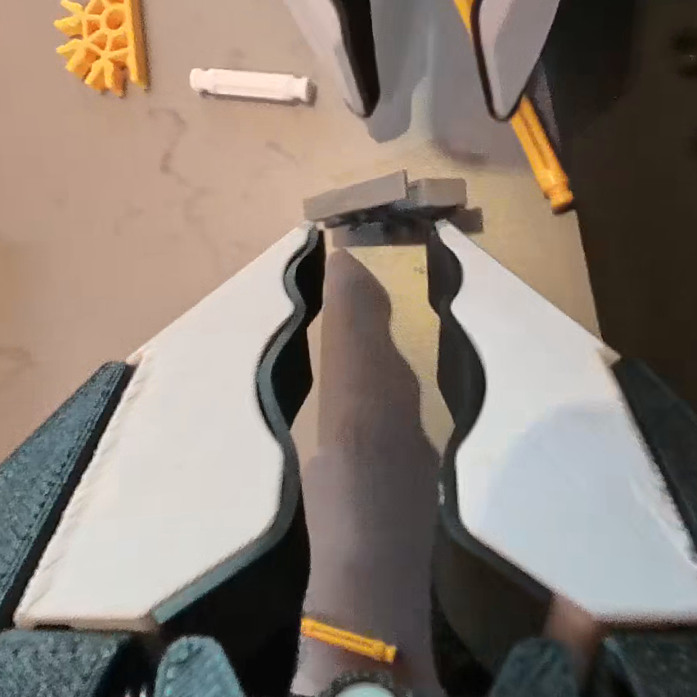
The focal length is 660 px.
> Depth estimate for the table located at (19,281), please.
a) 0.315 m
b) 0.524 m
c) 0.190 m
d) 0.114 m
c
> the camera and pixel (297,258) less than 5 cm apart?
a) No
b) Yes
a
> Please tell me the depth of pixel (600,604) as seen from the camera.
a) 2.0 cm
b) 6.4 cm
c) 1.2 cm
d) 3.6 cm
b
